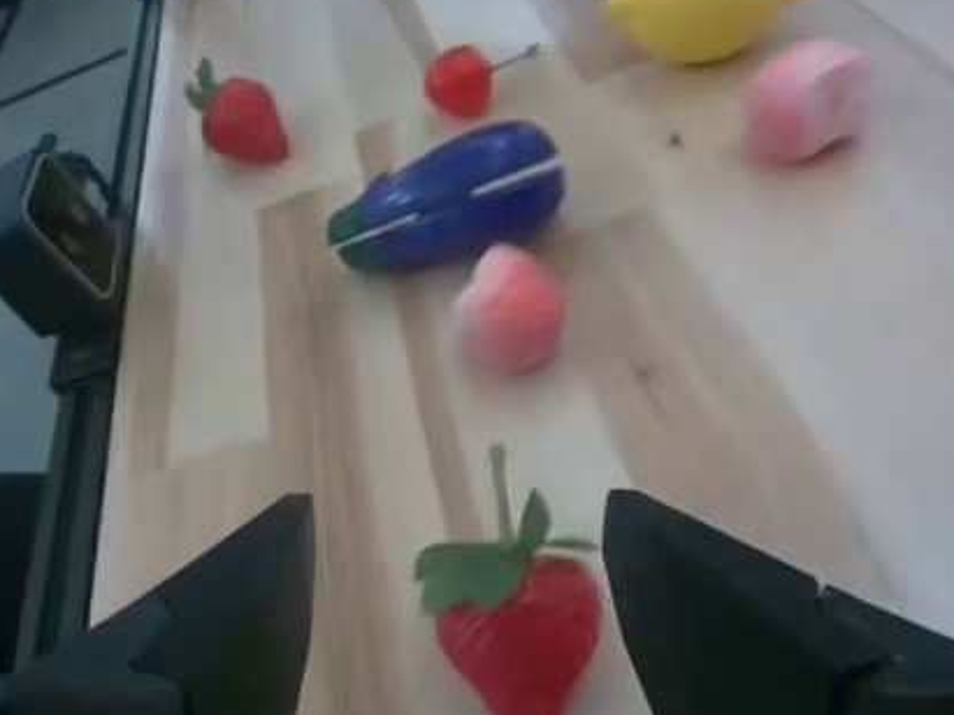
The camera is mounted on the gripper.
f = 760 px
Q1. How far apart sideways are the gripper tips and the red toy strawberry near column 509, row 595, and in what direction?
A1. 1.0 centimetres to the right.

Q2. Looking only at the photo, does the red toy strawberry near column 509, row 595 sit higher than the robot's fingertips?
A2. No.

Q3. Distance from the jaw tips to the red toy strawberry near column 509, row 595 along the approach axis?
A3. About 1.6 centimetres.

